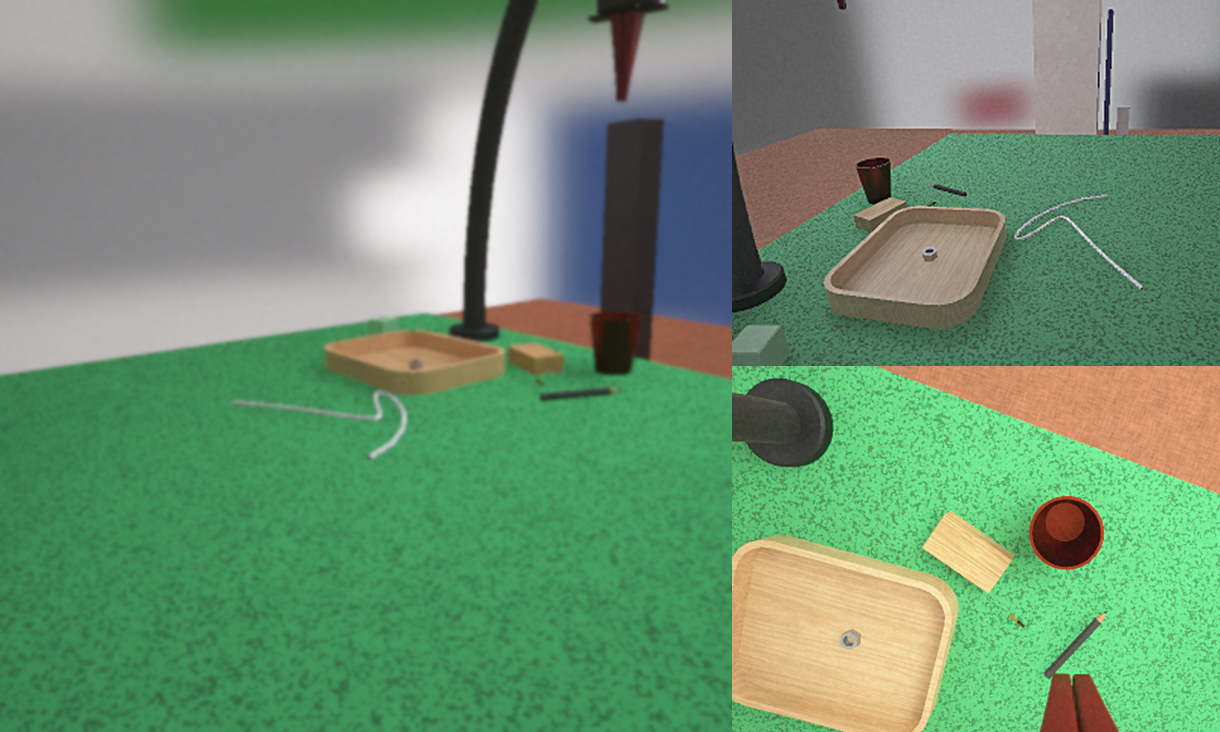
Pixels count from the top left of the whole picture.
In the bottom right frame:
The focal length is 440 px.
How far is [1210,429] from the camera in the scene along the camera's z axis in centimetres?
120.5

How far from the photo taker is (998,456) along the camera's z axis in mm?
470

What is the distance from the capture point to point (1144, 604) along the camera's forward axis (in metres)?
0.472

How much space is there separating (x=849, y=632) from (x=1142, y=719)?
0.354 m

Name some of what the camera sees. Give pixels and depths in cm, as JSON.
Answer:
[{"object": "nut", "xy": [847, 643], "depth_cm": 53.7}, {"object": "block", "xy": [968, 550], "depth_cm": 47.1}, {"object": "cup", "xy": [1066, 532], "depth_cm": 46.9}, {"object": "tray", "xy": [805, 629], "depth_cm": 54.8}, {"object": "pencil", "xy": [1074, 645], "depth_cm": 48.7}]

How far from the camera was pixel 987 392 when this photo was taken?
130.9cm

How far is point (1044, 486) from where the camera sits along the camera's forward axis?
1.533 feet

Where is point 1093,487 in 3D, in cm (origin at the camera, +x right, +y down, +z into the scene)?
(12.8, -6.7, 45.7)

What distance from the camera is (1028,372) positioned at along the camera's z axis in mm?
1276

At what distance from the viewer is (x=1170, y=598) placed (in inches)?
18.32

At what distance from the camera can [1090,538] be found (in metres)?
0.424

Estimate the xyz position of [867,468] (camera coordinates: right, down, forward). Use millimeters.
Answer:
(-114, -88, 499)
